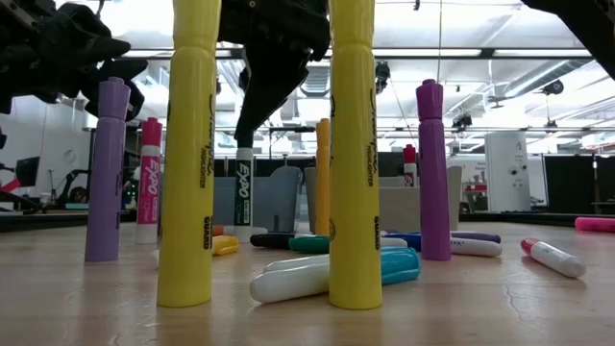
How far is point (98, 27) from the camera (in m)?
0.393
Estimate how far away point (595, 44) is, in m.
0.375
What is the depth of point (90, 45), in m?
0.324
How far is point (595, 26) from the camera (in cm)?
36.3
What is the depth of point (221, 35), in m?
0.331
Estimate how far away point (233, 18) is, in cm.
29.6
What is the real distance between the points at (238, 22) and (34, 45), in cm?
21.3
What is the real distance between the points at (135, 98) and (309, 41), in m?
0.314
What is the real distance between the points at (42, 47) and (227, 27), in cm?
18.1
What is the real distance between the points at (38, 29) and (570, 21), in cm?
59.4
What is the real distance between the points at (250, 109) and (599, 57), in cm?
42.4
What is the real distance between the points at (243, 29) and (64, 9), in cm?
23.7
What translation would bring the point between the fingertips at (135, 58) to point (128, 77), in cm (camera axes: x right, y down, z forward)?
-1.5, 1.7, 1.3
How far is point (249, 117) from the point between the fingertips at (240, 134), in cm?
2.7
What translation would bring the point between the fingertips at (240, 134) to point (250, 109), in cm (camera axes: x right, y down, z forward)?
1.3, -2.1, -2.1
